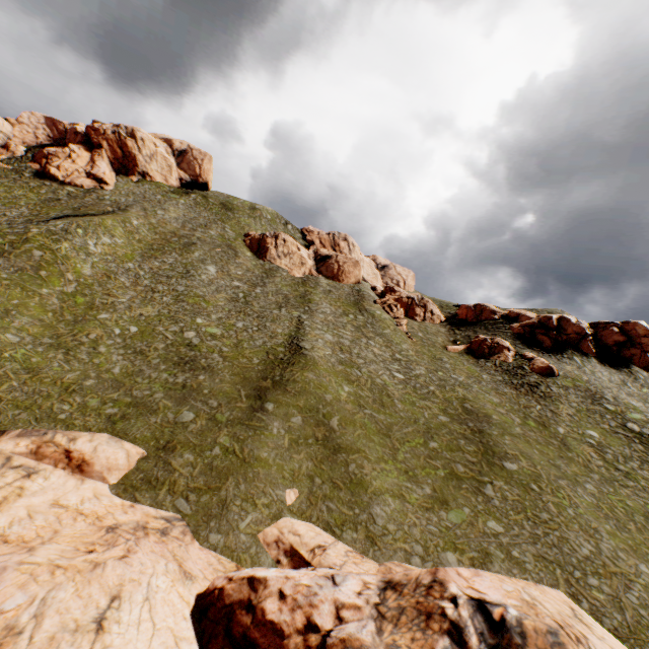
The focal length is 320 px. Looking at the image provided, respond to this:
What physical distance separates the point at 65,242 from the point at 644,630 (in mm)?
59235

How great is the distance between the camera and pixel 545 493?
81.1ft

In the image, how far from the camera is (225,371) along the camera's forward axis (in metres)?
31.9

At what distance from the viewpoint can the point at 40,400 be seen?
24.0 meters

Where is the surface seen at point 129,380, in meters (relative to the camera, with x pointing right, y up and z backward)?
(-17.11, -4.93, -28.44)

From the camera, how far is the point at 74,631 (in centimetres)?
959

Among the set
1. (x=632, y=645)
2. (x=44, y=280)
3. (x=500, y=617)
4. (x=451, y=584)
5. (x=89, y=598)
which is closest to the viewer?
(x=89, y=598)

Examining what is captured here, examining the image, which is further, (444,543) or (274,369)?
(274,369)

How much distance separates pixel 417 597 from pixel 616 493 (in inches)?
1020

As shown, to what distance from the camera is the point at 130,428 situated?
23.7m

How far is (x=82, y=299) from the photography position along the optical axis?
35312mm

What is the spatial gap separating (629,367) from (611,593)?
4343 cm

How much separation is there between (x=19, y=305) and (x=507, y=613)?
136ft

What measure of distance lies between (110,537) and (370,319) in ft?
135

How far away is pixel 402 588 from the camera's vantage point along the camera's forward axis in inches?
508

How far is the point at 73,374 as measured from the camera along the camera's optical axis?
89.2 feet

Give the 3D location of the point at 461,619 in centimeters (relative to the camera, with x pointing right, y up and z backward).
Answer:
(477, -1023, -1127)

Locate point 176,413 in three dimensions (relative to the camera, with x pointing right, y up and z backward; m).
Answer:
(-11.75, -7.07, -25.84)

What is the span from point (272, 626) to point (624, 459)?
120ft

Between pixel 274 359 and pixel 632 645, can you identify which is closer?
pixel 632 645

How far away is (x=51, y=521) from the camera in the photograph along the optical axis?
1489cm

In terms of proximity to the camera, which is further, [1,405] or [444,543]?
[1,405]

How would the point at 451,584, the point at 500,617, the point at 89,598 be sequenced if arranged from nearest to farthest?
the point at 89,598, the point at 500,617, the point at 451,584
